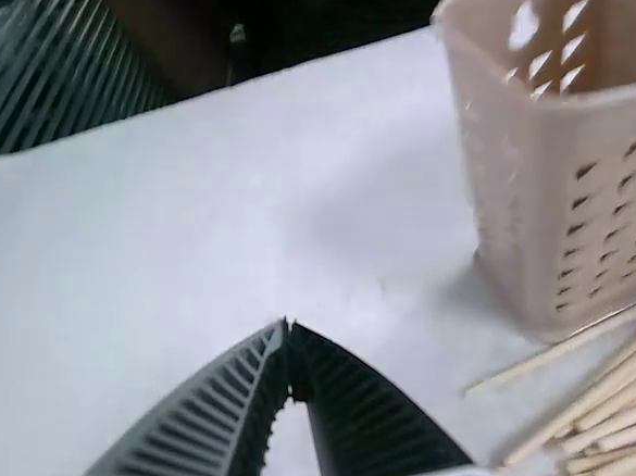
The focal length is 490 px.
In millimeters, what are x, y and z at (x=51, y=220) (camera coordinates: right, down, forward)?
(-234, -16, 432)

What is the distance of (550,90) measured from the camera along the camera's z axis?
23.7 cm

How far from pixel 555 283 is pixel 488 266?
0.128 feet

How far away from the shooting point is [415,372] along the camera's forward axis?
253 mm

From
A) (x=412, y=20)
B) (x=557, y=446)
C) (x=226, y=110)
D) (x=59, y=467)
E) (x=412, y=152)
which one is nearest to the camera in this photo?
(x=557, y=446)

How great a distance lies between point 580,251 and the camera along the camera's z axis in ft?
0.67

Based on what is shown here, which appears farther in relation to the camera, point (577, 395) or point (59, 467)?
point (59, 467)

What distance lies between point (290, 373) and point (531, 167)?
107 mm

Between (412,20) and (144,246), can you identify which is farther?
(412,20)

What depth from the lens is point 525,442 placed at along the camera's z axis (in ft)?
0.70

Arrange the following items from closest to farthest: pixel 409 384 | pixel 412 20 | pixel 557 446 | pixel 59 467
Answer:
pixel 557 446 → pixel 409 384 → pixel 59 467 → pixel 412 20

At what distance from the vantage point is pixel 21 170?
499 millimetres

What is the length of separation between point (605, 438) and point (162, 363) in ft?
0.78

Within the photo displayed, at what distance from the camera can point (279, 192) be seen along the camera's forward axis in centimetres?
36.2

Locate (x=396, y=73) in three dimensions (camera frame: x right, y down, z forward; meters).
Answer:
(0.064, -0.134, 0.402)

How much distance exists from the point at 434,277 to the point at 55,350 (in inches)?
10.28

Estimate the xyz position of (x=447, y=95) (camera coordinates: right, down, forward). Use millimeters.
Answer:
(96, -106, 368)

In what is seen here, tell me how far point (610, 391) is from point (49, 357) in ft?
1.10

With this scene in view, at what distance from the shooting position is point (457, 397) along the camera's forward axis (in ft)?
0.79

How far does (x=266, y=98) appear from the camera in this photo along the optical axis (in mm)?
439

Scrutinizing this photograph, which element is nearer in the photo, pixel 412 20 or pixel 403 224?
pixel 403 224

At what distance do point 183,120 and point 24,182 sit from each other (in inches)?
6.81

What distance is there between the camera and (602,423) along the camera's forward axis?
20.5 centimetres
